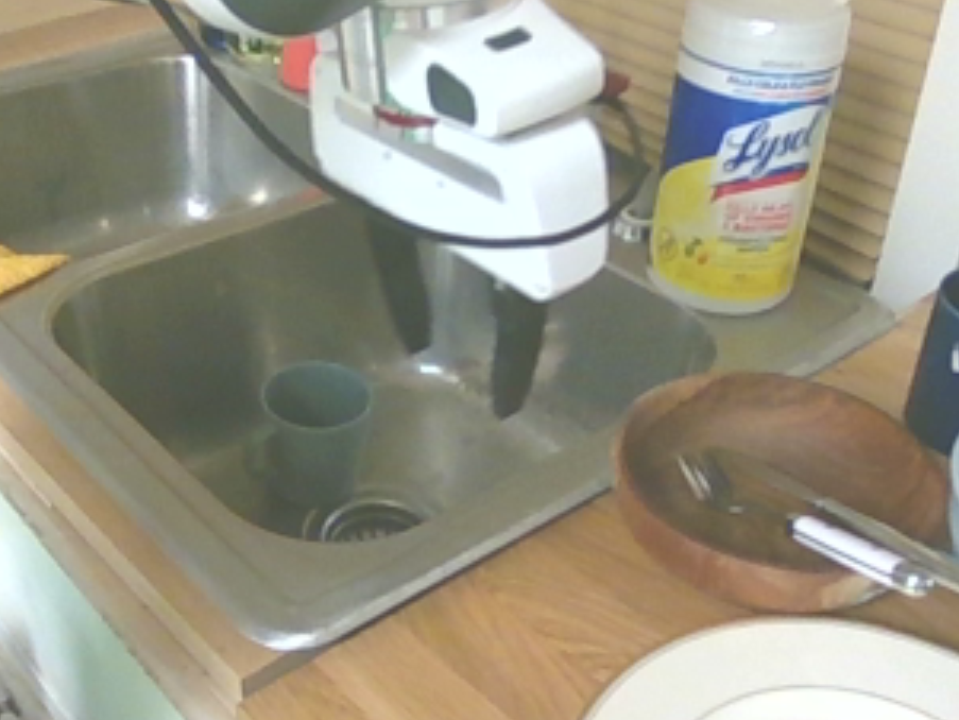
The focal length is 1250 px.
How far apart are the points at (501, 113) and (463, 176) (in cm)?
6.8
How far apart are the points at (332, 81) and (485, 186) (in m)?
0.123
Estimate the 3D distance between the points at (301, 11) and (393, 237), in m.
0.219
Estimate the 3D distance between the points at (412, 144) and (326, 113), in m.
0.077
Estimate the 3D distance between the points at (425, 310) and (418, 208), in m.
0.099
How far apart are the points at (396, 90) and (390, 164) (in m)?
0.078
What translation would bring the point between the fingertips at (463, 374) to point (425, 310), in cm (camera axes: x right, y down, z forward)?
-2.0, -3.7, 1.8
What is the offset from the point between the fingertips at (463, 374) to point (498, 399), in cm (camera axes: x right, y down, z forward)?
1.5, 1.5, -4.4
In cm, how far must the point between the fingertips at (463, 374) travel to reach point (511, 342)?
7.6
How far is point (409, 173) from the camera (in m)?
0.615
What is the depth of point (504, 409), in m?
0.652
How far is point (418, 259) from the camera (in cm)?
69.1
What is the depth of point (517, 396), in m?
0.652
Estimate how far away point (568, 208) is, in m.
0.541
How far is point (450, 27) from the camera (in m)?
0.534
